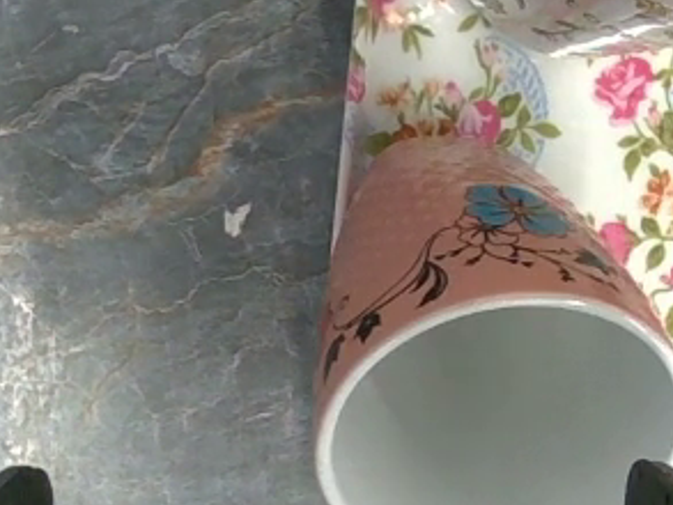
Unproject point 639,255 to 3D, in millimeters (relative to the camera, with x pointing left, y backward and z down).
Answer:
(-99, -325, 2)

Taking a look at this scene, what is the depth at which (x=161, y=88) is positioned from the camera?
291 mm

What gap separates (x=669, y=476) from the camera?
0.130 meters

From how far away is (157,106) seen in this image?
0.292 m

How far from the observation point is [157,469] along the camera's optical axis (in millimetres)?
305

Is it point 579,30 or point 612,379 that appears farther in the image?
point 579,30

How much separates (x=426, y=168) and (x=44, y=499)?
15.0cm

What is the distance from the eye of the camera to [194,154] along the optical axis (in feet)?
0.970

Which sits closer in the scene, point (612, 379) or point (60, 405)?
point (612, 379)

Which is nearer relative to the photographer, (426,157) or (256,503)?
(426,157)

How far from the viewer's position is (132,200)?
0.293 metres

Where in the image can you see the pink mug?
[492,359]

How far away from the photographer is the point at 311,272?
30.7cm

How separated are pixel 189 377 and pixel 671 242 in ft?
0.531

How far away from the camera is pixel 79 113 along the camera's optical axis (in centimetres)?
28.8

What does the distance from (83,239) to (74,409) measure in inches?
2.03

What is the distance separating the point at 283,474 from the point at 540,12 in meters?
0.158

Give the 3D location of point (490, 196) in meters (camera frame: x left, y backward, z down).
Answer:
(-0.037, -0.240, -0.013)
